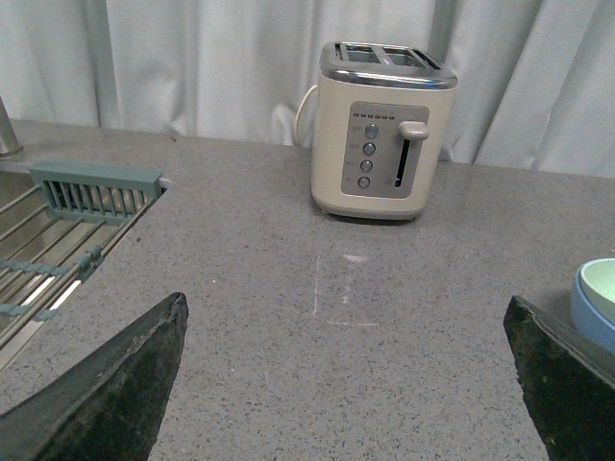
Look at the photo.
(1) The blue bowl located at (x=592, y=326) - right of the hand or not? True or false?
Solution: True.
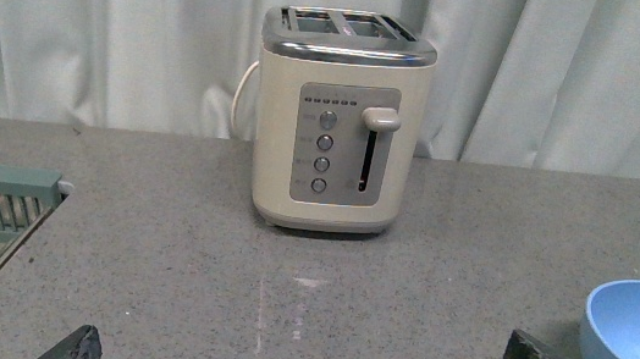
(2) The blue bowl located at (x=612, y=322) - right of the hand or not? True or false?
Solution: True.
